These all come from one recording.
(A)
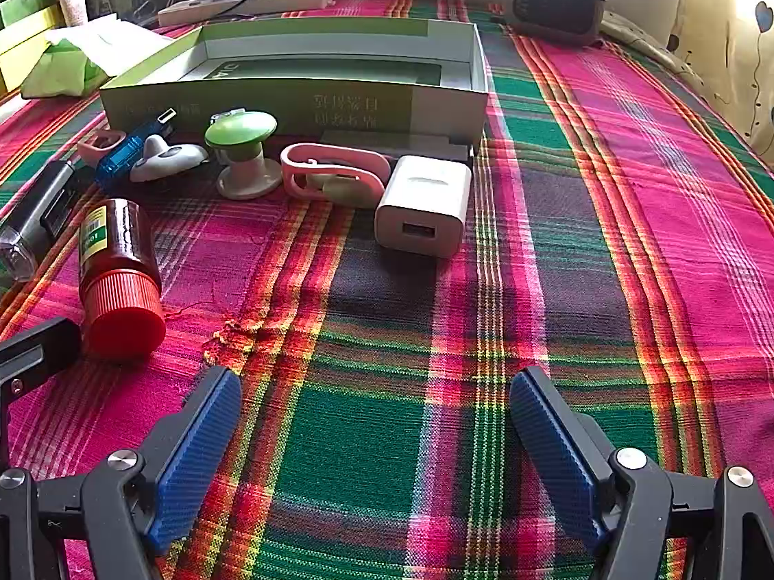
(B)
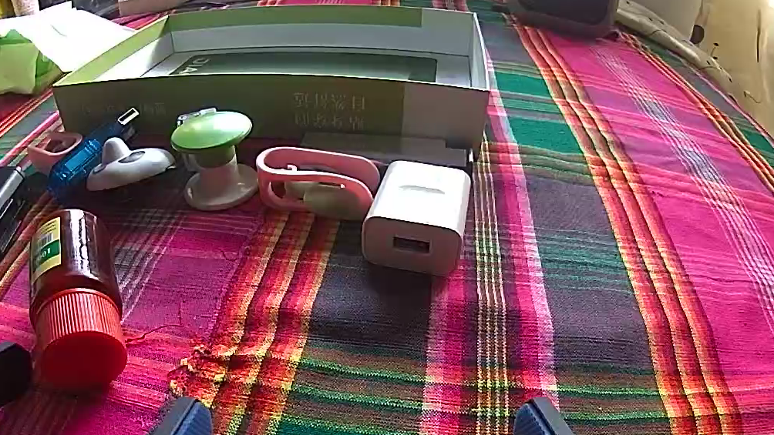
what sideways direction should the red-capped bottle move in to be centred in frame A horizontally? right
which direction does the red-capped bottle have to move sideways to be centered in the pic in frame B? right
